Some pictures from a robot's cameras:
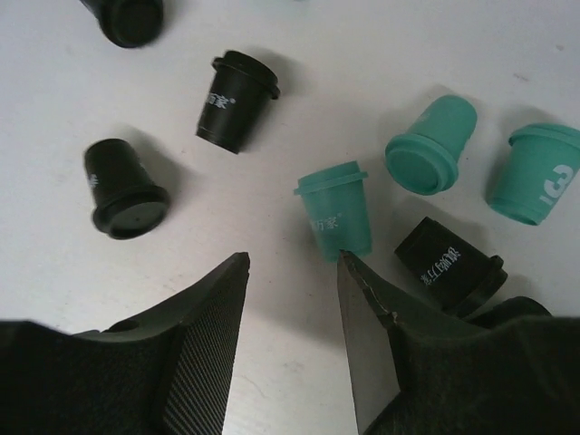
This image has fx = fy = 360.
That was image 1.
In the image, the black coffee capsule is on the left.
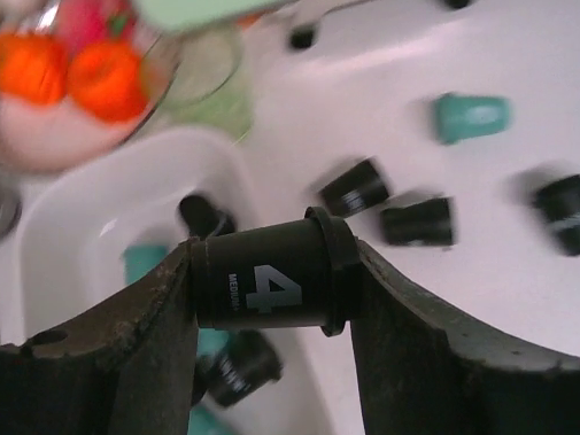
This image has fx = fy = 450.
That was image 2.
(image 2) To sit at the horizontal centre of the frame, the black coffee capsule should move left.
